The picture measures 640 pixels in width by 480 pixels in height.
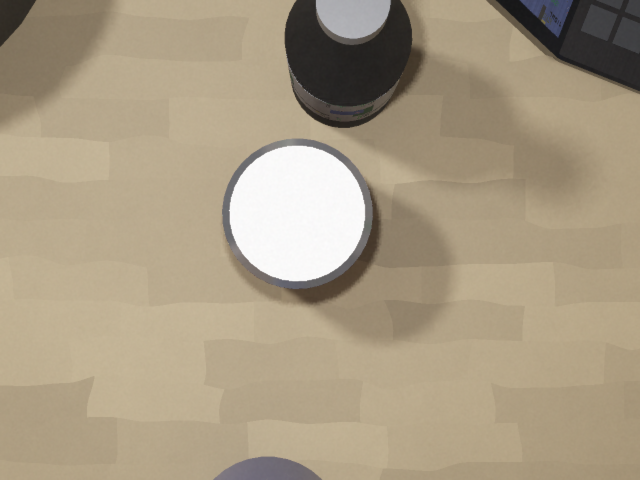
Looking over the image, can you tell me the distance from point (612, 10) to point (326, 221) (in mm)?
223

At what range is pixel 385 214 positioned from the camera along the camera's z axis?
78.5 cm

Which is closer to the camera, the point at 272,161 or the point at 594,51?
the point at 272,161

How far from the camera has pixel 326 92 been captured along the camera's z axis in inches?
25.31

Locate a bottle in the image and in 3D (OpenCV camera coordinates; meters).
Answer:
[346, 57], at (0.012, -0.080, 0.604)

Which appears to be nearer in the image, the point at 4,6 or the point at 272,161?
the point at 272,161

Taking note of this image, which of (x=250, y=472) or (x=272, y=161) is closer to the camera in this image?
(x=272, y=161)

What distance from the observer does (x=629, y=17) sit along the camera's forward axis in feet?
2.539

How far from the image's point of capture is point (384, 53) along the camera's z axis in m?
0.618

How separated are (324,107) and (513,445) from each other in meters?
0.230

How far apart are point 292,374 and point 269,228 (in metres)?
0.137

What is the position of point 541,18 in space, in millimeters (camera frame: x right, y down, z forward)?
(119, -119, 741)

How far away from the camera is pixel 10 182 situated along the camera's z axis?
2.576 feet

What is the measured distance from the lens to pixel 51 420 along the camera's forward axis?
0.784 metres

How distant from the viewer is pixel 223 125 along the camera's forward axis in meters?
0.785

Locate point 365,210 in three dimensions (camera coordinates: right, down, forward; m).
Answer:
(0.022, -0.014, 0.675)

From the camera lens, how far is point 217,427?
784 millimetres

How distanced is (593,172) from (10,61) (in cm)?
33.7
